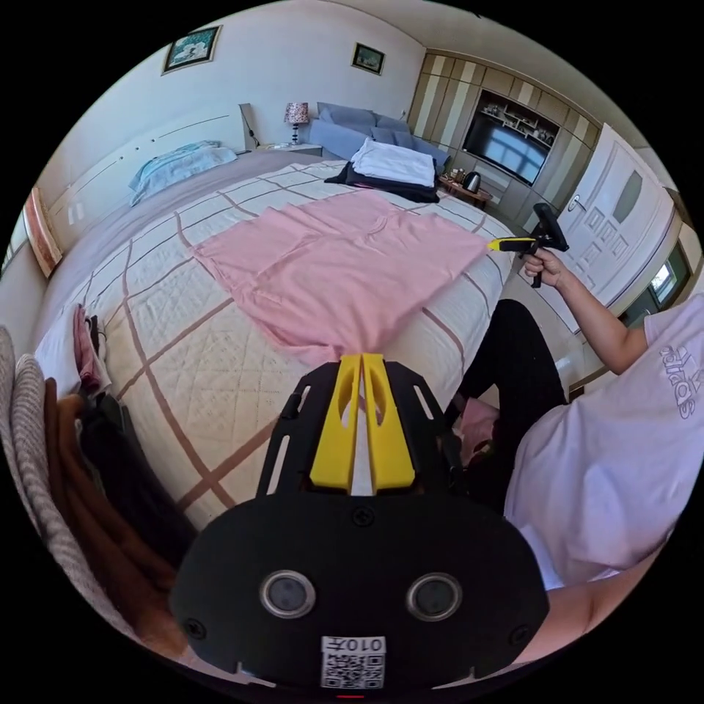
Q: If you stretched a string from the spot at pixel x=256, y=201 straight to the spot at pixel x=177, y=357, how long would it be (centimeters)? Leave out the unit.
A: 54.9
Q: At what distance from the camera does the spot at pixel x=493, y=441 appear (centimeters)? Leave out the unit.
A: 43.3
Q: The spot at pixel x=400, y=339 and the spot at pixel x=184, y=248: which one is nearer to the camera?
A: spot at pixel x=400, y=339
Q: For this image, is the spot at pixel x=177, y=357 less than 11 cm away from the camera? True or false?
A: false
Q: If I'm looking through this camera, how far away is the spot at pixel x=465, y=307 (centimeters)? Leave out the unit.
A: 36.4
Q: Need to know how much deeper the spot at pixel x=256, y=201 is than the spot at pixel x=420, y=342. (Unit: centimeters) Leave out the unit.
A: 18.2
